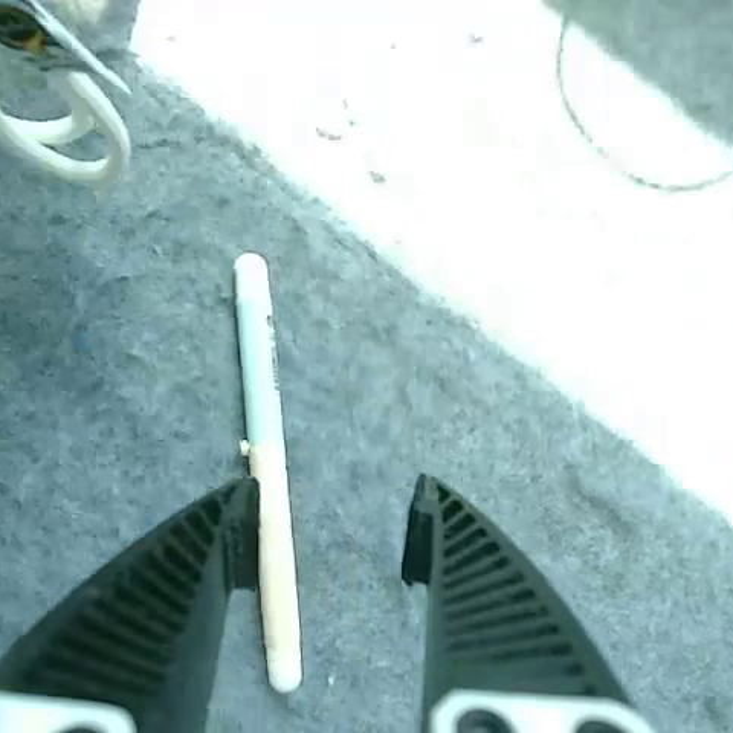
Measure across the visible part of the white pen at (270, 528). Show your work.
True size ≈ 14.6 cm
Endpoints: (245, 254), (285, 692)
Size in the image = √((285 − 245)² + (692 − 254)²) = 440 px
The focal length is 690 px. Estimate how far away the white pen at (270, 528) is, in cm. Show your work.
Distance from the camera = focal length × true size ÷ size in the image = 690 × 14.6 ÷ 440 = 22.9 cm
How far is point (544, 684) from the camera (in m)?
0.080
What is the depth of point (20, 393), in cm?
22.4
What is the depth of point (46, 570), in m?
0.222
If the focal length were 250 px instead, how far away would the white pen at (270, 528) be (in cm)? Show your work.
Distance from the camera = focal length × true size ÷ size in the image = 250 × 14.6 ÷ 440 = 8.3 cm
